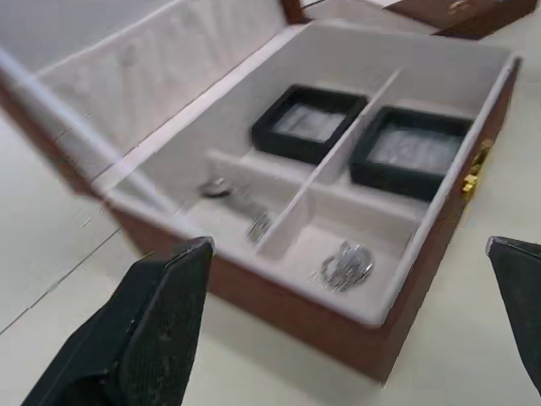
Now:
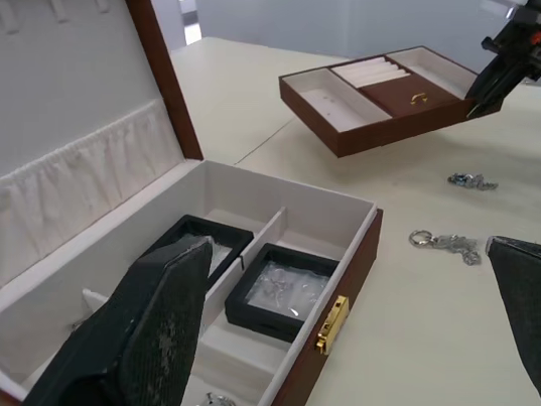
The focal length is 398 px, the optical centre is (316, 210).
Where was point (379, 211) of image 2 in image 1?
[516, 62]
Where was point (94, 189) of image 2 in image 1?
[207, 50]
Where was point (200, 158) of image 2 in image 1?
[304, 22]
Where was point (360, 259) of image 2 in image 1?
[497, 111]
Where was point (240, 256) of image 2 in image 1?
[356, 120]
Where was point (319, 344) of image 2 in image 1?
[466, 188]
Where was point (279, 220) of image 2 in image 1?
[396, 82]
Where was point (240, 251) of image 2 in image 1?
[355, 116]
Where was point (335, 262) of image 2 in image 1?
[468, 120]
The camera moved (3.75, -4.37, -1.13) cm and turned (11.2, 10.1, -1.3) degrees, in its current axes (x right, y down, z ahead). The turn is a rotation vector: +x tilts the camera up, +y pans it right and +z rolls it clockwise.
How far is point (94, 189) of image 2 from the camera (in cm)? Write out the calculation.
In image 1: (207, 50)
Lens distortion: small
Without the rotation = (207, 50) rotated by (-11.2, -10.1, 1.3) degrees = (139, 125)
Disparity in y = 125 − 189 = -64 px
Pixels from centre = 125 − 210 = -85 px
Depth = (focal length × move down − pixels from centre × move ahead) / disparity = (398 × (-4.37) − (-85) × (-1.13)) / (-64) = (-1739.26 − 96.05) / (-64) = -1835.31 / (-64) = 28.7 cm
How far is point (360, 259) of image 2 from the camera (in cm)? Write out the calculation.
In image 1: (497, 111)
Lens distortion: small
Without the rotation = (497, 111) rotated by (-11.2, -10.1, 1.3) degrees = (415, 197)
Disparity in y = 197 − 259 = -62 px
Pixels from centre = 197 − 210 = -13 px
Depth = (focal length × move down − pixels from centre × move ahead) / disparity = (398 × (-4.37) − (-13) × (-1.13)) / (-62) = (-1739.26 − 14.69) / (-62) = -1753.95 / (-62) = 28.3 cm
